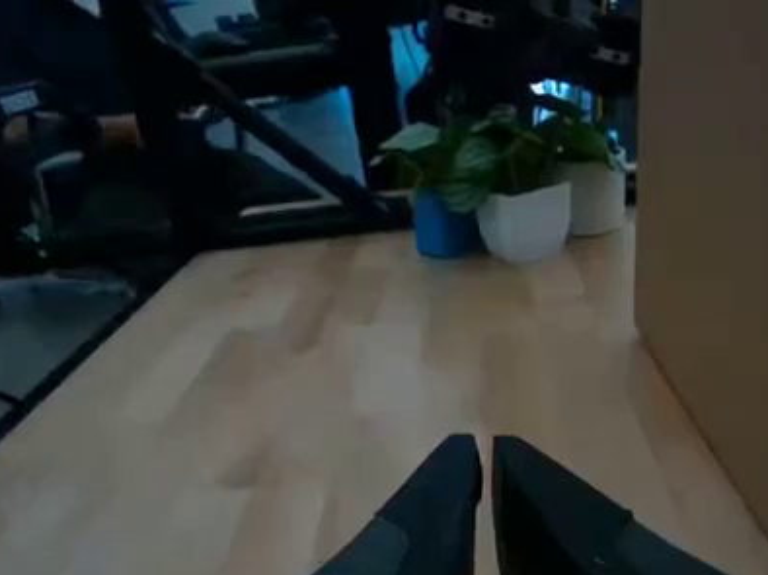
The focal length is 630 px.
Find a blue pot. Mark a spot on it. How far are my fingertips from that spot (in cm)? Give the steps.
Where the fingertips would meet: at (478, 461), depth ≈ 10.9 cm
Blue pot: at (447, 219), depth ≈ 61.4 cm
Forward = object depth − fingertip depth = 61.4 − 10.9 = 50.5 cm
Right of the fingertips ≈ 1.9 cm
Down from the fingertips ≈ -14.9 cm
Total distance = √(forward² + right² + down²) = √(50.5² + 1.9² + (-14.9)²) = 52.7 cm
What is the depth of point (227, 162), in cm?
79.8
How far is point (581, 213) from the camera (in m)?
0.629
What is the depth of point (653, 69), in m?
0.356
